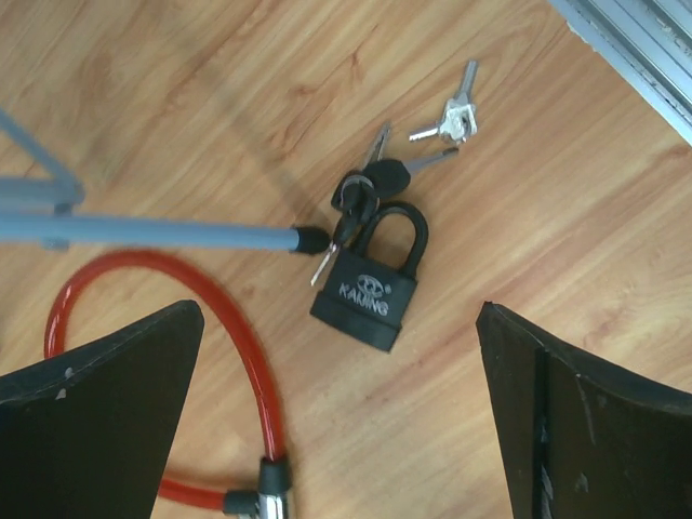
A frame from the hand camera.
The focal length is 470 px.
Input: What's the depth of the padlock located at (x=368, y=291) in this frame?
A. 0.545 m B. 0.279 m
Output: B
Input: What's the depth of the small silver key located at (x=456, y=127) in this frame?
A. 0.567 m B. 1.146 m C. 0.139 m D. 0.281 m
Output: D
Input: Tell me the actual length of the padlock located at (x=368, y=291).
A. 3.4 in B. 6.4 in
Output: A
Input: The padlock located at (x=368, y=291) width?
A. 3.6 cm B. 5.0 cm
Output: B
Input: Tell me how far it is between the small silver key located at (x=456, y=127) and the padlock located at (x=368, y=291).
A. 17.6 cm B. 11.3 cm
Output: B
